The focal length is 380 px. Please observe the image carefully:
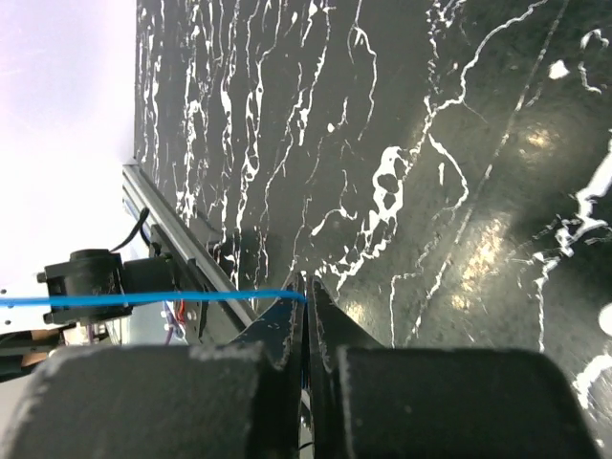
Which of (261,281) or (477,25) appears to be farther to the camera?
(261,281)

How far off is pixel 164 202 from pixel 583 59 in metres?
0.515

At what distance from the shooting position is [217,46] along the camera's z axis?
0.367m

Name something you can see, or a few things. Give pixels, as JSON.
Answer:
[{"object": "blue cable", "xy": [144, 299]}]

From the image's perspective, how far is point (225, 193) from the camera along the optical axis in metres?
0.390

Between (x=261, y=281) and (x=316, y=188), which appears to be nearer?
(x=316, y=188)

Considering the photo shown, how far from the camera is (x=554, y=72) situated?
0.149 metres

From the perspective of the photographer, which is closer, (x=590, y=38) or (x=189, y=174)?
(x=590, y=38)

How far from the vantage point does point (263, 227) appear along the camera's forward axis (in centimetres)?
33.9

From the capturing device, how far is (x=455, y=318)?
19.8 centimetres

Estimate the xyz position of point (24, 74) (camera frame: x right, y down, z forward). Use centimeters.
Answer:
(-43.3, -24.2, 56.2)

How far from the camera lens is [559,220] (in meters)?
0.154

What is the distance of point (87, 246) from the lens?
758mm

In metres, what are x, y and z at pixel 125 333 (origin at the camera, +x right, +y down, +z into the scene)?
(-0.432, 0.234, 0.873)

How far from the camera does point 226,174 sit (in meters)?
0.383

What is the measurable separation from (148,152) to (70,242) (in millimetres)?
307

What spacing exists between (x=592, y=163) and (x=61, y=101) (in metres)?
0.718

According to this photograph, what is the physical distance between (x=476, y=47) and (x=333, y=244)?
147 millimetres
